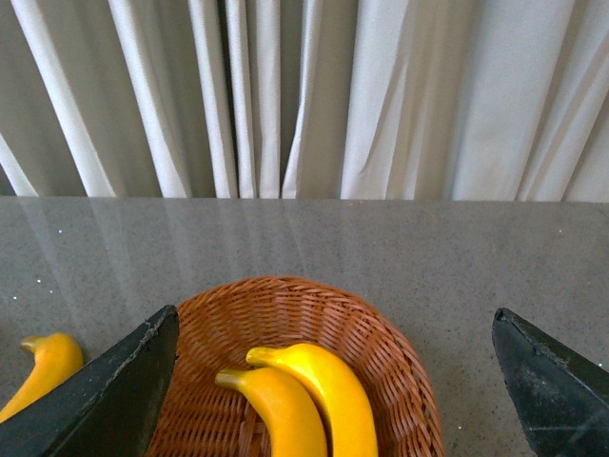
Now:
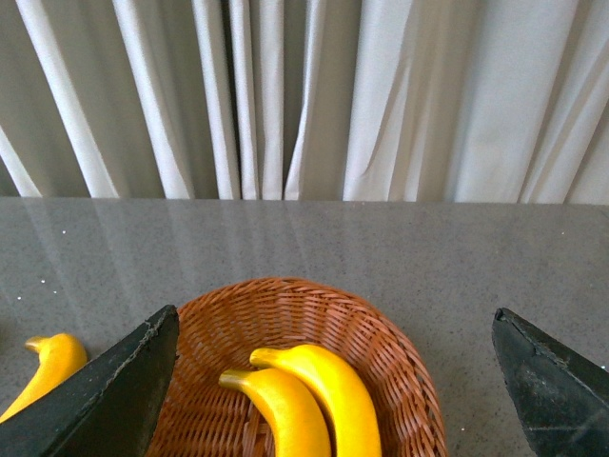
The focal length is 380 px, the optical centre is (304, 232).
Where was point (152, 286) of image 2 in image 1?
[149, 285]
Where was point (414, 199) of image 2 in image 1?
[412, 197]
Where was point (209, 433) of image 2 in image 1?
[205, 433]
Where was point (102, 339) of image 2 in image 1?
[98, 338]
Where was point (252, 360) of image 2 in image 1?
[249, 359]
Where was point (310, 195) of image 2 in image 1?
[307, 193]
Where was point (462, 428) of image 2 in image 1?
[459, 427]
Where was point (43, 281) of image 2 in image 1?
[39, 280]
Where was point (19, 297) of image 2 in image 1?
[15, 297]
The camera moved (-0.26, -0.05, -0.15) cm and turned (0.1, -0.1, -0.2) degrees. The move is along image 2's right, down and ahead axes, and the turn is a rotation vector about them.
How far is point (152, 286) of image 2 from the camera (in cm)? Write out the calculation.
Same point in image 1: (149, 285)
Lens distortion: small
Corrected for the turn = (149, 285) rotated by (-0.1, 0.1, 0.2) degrees = (150, 285)
Parallax in x = 150 - 152 = -2 px, too small to triangulate
Depth ≈ 46.4 cm
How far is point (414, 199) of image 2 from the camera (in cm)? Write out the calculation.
Same point in image 1: (412, 197)
Lens distortion: small
Corrected for the turn = (412, 197) rotated by (-0.1, 0.1, 0.2) degrees = (413, 198)
Parallax in x = 413 - 414 = -1 px, too small to triangulate
Depth ≈ 62.1 cm
